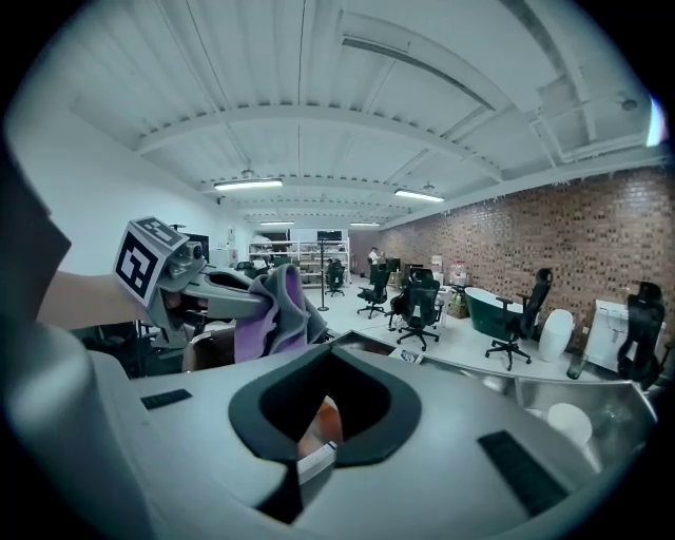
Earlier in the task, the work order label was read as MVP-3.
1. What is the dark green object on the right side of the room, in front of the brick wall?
It is a bathtub with a pale interior.
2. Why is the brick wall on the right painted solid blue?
The brick wall isn't blue; it is made of brown and reddish bricks.
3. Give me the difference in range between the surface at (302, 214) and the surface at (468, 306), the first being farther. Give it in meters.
2.3m
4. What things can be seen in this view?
In view are a gripper, a block with black-and-white markers, a grey and purple cloth, a metal sink, office chairs, a green tub, shelves, a person, ceiling lights and a brick wall.
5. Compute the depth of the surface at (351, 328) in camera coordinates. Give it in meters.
2.7m
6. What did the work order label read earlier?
The work order label read MVP-3.
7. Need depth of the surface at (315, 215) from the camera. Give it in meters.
4.7m
